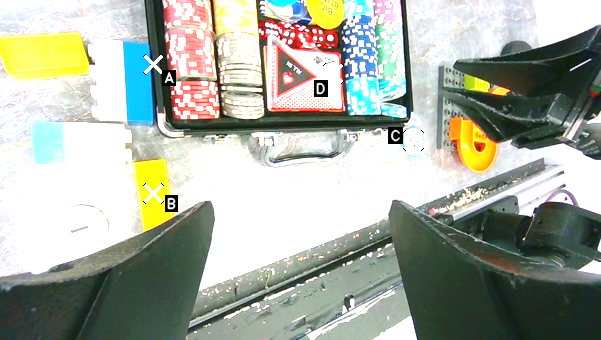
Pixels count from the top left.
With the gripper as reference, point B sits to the left.
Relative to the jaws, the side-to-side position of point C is sixteen centimetres to the right.
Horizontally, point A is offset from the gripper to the left.
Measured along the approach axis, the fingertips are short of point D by twenty-two centimetres.
